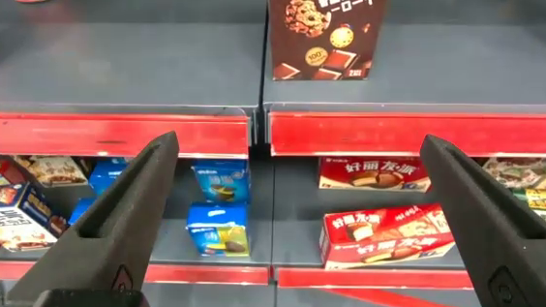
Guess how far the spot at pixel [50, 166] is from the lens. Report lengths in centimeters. Estimated at 65.7 cm.
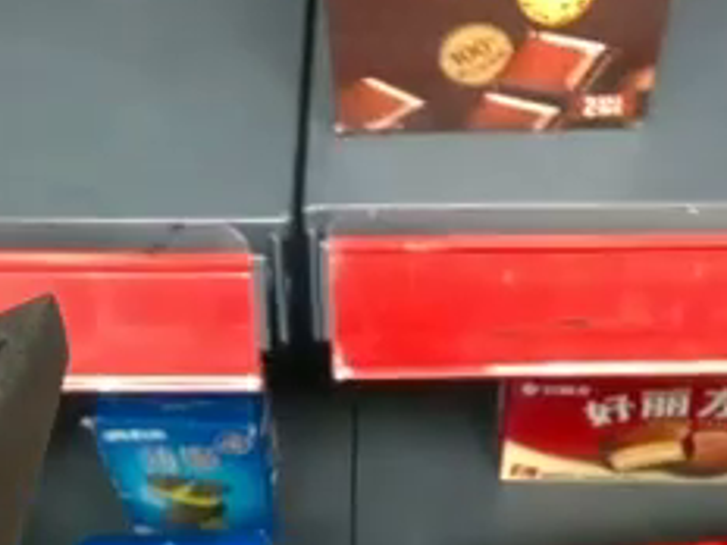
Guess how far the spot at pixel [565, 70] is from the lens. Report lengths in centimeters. Estimated at 32.9 cm.
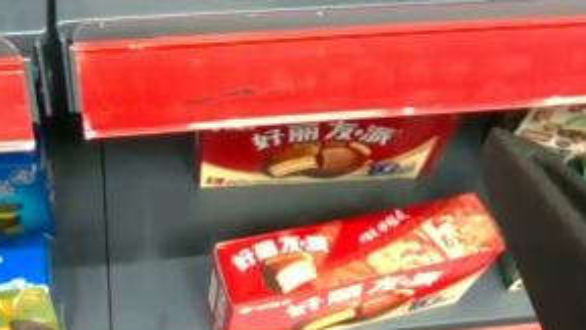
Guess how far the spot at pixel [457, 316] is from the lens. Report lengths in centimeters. Estimated at 67.7 cm.
